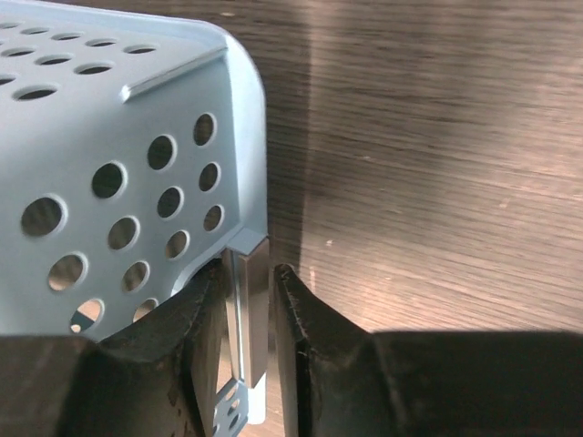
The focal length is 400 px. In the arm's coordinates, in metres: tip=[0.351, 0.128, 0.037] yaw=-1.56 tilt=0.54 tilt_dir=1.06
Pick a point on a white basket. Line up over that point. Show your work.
White basket: at (71, 117)
Spot straight below the gripper: (247, 271)
Gap right in the image ≈ -0.017 m
Gap up in the image ≈ 0.071 m
Image right, in the arm's axes = (cos(yaw), sin(yaw)) = (cos(-1.56), sin(-1.56)) = (0.011, -1.000)
Image up, in the arm's axes = (-sin(yaw), cos(yaw)) = (1.000, 0.011)
Move = gap right × image right + gap up × image up = -0.017 × (0.011, -1.000) + 0.071 × (1.000, 0.011) = (0.071, 0.018) m
Target = tip + move = (0.351, 0.128) + (0.071, 0.018) = (0.422, 0.146) m
Distance to move = √(0.071² + 0.018²) = 0.073 m
Lined up before moving (within 0.02 m)? 0.073 ≥ 0.02, so no
